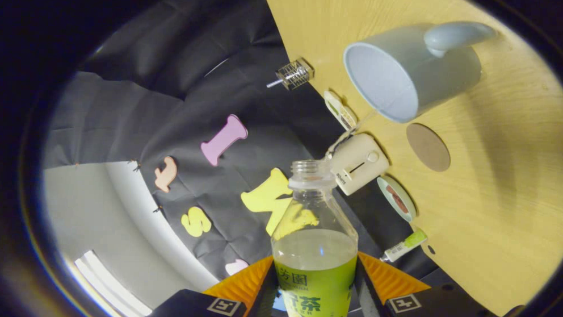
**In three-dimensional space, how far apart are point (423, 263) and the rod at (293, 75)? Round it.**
121 centimetres

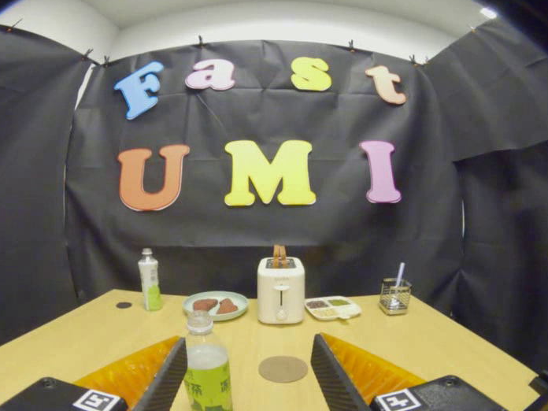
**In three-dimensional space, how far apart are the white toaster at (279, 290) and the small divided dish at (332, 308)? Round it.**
21 centimetres

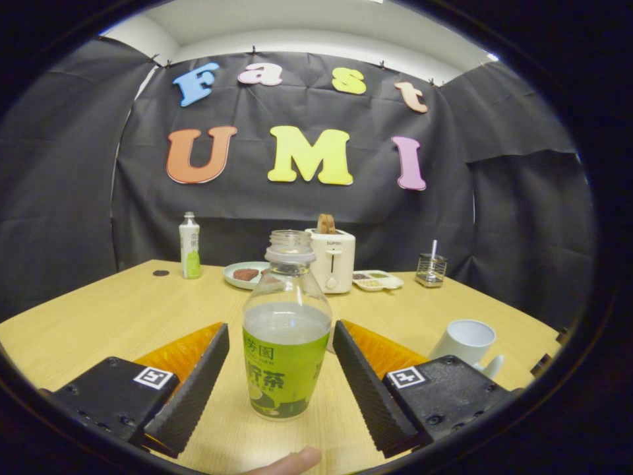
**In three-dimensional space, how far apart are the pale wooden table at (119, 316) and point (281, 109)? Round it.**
102 centimetres

